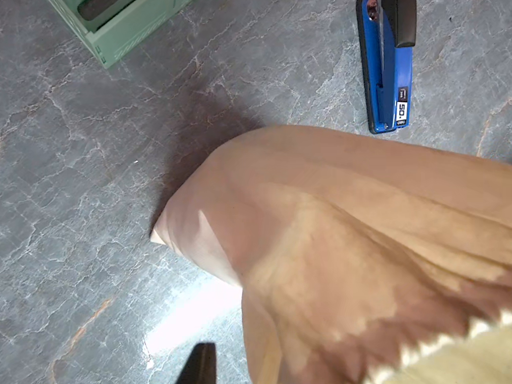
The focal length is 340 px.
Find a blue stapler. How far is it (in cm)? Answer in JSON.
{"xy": [385, 7], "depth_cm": 36.9}
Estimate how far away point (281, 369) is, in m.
0.076
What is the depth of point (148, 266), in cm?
34.7
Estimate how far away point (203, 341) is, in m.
0.367
